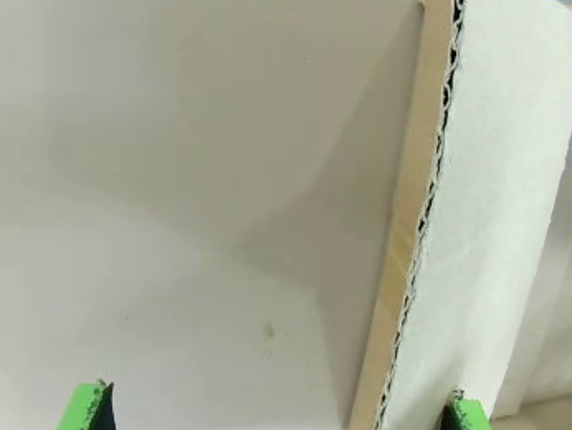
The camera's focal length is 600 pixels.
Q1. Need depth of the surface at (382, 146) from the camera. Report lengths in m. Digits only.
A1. 0.285

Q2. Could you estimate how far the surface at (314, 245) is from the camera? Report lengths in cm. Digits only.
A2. 29.2

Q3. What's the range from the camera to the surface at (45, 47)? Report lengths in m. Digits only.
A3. 0.220

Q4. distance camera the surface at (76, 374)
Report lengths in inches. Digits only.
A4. 10.8

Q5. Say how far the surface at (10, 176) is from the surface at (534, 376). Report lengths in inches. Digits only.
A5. 13.7

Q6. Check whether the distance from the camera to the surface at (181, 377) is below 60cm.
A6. yep

